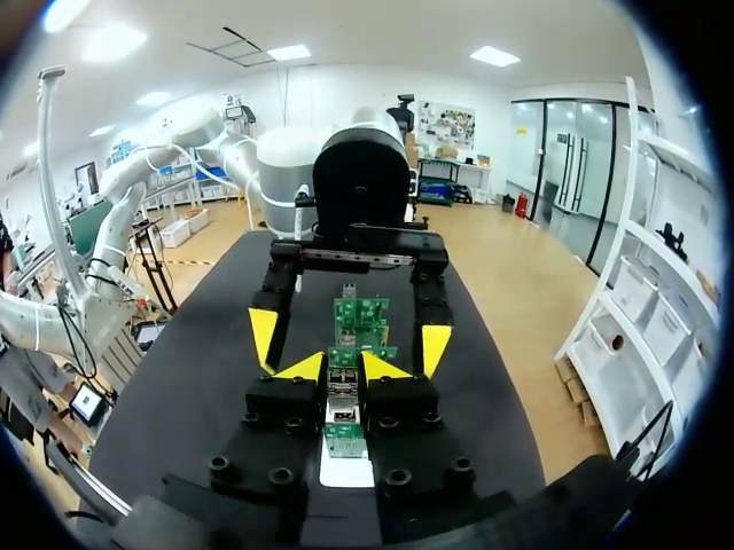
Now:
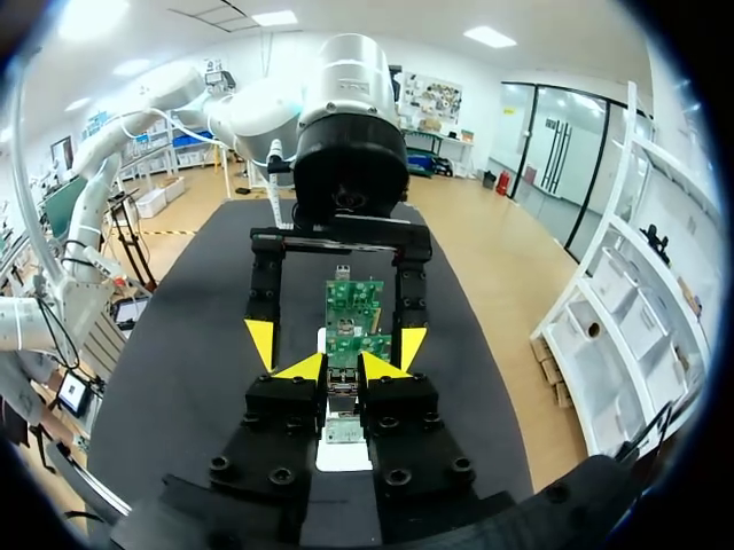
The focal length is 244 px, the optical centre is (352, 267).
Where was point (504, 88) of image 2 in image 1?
[514, 108]
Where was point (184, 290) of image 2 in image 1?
[202, 311]
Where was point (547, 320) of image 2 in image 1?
[571, 339]
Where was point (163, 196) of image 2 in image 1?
[187, 227]
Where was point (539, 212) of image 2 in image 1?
[558, 231]
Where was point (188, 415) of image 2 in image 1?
[197, 424]
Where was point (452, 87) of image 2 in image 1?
[465, 112]
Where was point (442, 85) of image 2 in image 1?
[454, 111]
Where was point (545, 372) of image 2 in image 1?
[570, 393]
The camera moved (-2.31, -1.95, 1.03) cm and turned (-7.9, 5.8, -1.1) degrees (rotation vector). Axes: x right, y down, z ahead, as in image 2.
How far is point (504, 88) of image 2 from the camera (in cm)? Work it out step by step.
Same point in image 1: (514, 108)
Lens distortion: too large to triangulate
Depth ≈ 311.0 cm
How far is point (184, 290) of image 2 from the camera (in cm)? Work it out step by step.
Same point in image 1: (202, 311)
Lens distortion: too large to triangulate
Depth ≈ 42.6 cm
